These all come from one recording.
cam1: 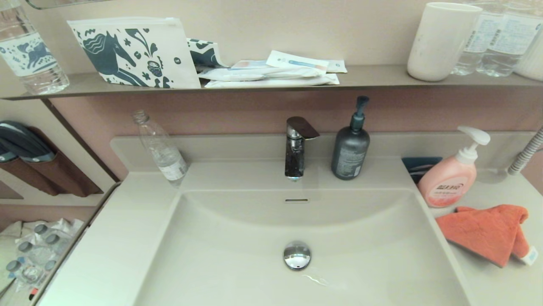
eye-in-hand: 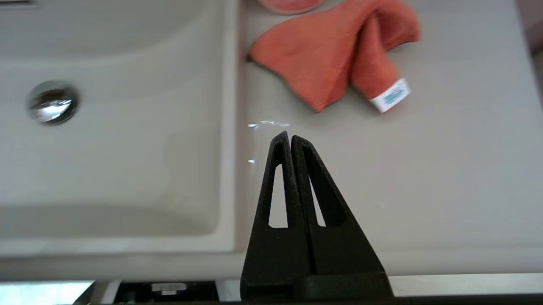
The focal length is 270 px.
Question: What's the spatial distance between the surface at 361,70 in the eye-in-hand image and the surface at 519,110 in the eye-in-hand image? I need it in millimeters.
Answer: about 212 mm

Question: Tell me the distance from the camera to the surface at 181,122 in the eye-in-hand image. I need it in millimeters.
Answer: about 386 mm

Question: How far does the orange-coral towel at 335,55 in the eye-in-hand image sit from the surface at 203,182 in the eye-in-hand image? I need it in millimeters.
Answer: about 221 mm

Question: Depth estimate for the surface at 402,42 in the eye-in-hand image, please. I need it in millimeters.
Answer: about 333 mm

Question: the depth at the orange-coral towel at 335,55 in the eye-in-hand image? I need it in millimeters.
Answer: about 271 mm

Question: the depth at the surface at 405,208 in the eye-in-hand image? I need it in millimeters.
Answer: about 312 mm

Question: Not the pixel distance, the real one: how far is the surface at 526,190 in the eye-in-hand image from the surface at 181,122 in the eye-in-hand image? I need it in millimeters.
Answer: about 436 mm

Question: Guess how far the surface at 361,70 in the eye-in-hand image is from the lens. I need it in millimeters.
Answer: about 300 mm

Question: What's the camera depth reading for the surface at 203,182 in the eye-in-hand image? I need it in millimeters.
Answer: about 357 mm

